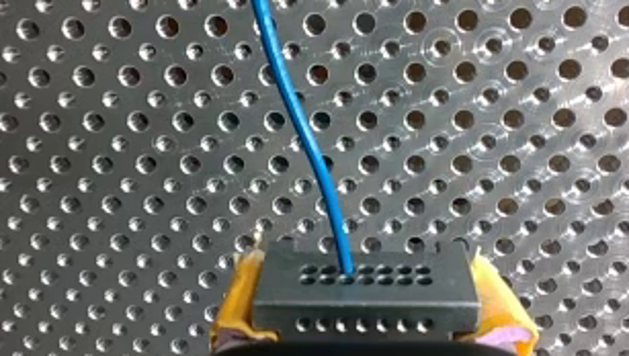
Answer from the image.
Input: Where along the depth axis is the dark grey connector at (361, 289), counting from the camera? Answer in inches. Roughly is fine. Reply in plain English.
Output: It's 5 in away.
Input: Tell me if the spot at (490, 309) is farther away than the spot at (539, 291).
Output: no
Input: distance from camera to the spot at (386, 307)? Answer in inches. Roughly is fine. Reply in plain English.
Output: 4 in from the camera.
Input: Find out if the spot at (58, 46) is farther than 4.5 in from the camera
Output: yes
Input: What's the distance from my viewpoint to the spot at (369, 127)? Answer in inches. Roughly is fine. Reply in plain English.
Output: It's about 10 in away.
Input: Depth of the spot at (361, 78) from the viewer? Answer in inches. Roughly is fine. Reply in plain English.
Output: Around 10 in.
Input: How far away does the spot at (205, 213) sit from the point where this was shot? Answer in inches. Roughly is fine. Reply in plain English.
Output: Maybe 11 in.
